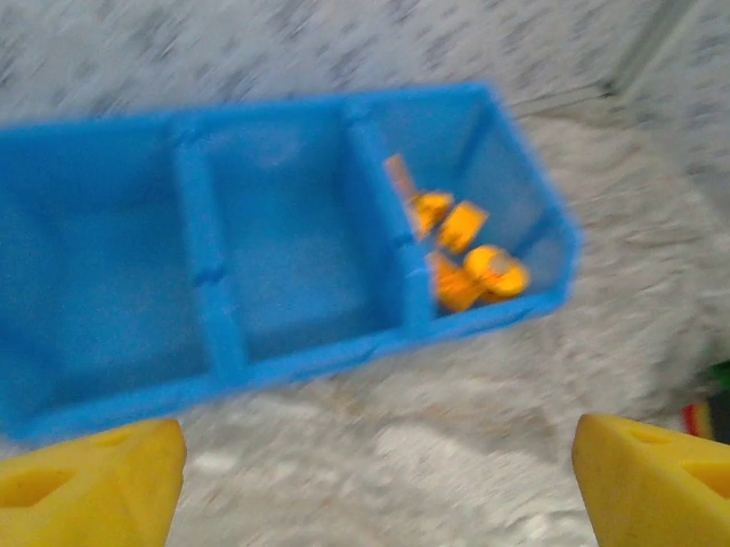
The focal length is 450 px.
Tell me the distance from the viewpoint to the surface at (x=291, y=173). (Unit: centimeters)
48.0
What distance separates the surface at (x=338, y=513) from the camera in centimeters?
35.7
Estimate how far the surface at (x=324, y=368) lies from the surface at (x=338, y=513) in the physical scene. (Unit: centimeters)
11.5
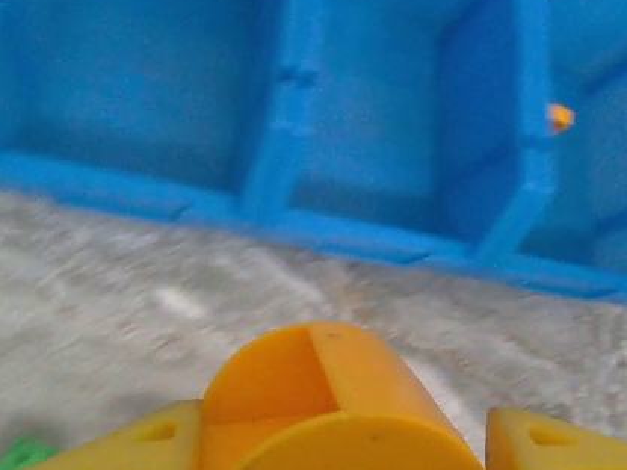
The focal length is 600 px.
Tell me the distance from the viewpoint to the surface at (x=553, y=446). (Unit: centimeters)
7.4
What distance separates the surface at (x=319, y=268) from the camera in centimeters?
40.9
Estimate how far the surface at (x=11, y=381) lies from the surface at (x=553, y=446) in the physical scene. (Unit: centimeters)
33.2
